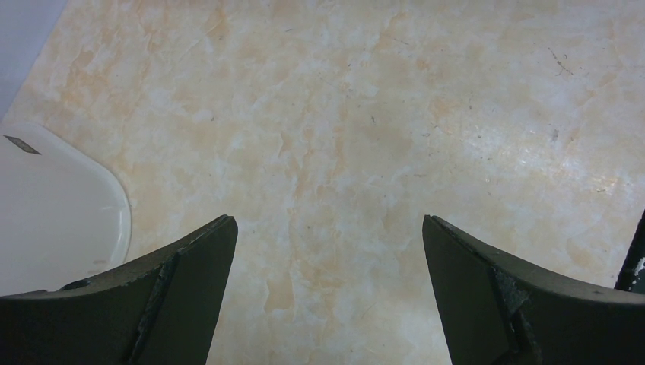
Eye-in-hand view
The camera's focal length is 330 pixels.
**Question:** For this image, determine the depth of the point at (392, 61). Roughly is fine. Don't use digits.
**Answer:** Thirty-three centimetres.

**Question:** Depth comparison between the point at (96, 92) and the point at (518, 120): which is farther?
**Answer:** The point at (96, 92).

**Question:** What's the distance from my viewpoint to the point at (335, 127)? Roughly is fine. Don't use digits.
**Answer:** Thirty-three centimetres.

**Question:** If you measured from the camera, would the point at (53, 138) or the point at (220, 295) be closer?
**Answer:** The point at (220, 295).

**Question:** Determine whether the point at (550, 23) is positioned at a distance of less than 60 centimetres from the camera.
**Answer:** Yes.

